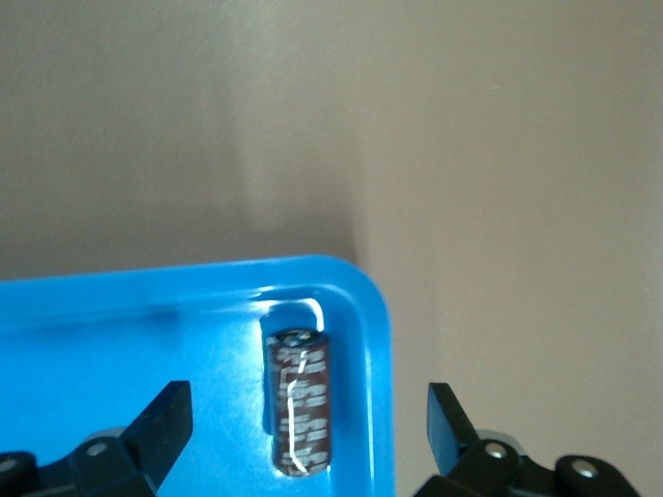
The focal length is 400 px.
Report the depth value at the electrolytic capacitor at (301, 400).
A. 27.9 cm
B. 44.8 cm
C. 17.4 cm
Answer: C.
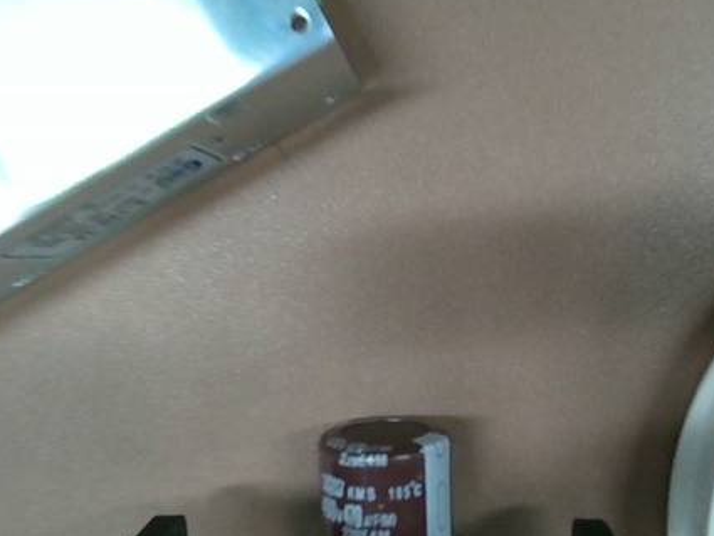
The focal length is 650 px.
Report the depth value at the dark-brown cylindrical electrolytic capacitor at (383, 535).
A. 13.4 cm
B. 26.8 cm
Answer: A.
